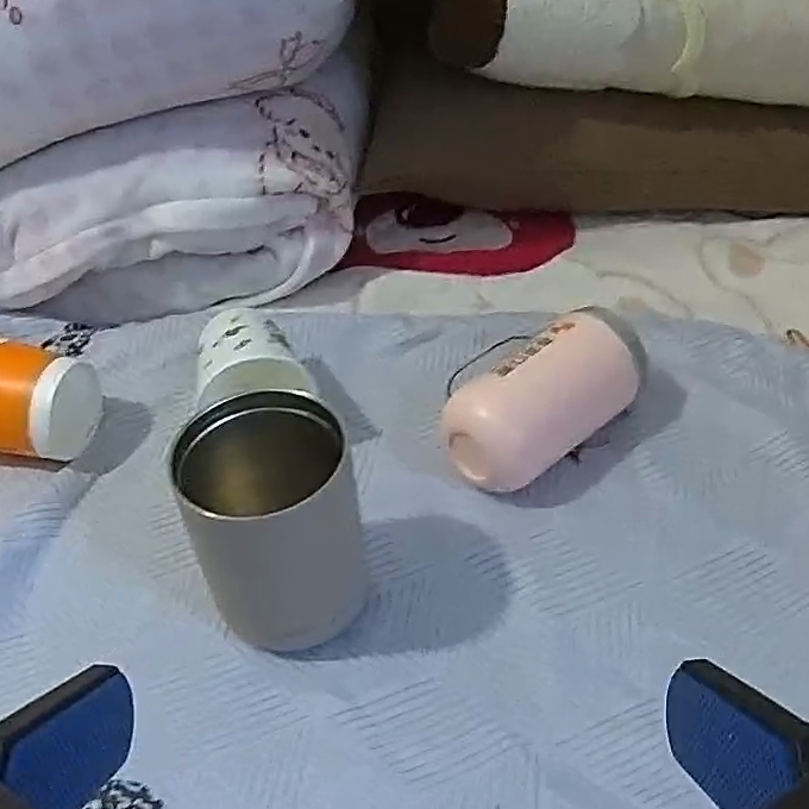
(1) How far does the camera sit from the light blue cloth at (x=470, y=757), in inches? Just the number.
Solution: 14.6
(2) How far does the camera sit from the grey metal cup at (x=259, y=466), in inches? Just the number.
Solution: 14.8
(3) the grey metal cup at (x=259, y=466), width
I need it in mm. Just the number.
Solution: 71
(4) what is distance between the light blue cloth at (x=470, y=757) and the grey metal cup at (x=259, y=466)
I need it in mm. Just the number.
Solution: 155
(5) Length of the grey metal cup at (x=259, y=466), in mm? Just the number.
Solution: 118
